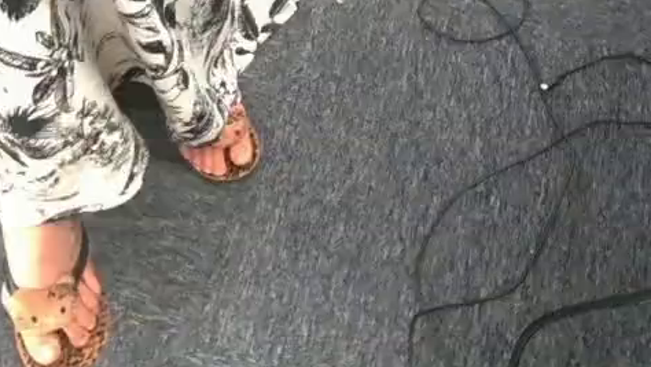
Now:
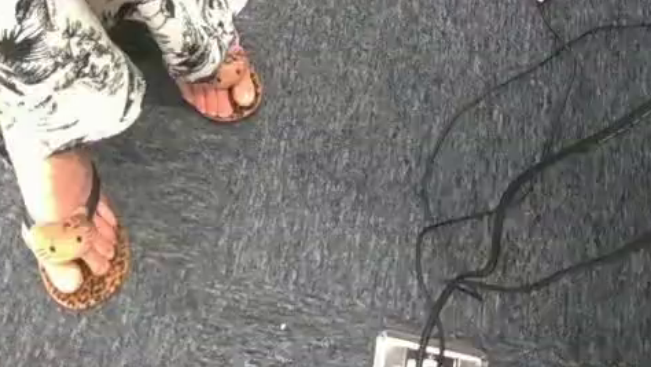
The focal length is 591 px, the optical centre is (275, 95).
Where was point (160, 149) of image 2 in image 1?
[151, 205]
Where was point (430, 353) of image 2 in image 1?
out of view
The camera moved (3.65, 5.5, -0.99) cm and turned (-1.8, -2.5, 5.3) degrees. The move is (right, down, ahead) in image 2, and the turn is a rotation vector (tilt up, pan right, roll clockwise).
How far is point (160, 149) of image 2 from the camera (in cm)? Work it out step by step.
Match in image 1: (151, 205)
Lens distortion: small
With the camera's turn undone = (151, 205) rotated by (1.8, 2.5, -5.3) degrees = (188, 195)
Shift in y = 195 - 149 = 46 px
Pixels from centre = 195 - 95 = 100 px
Depth = (focal length × move down - pixels from centre × move ahead) / shift = (591 × 5.5 - 100 × (-0.99)) / 46 = (3250.5 - (-99)) / 46 = 3349.5 / 46 = 72.8 cm
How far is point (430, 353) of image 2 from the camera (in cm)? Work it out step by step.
Match in image 1: out of view, so can't triangulate
Estimated depth ≈ 61.7 cm
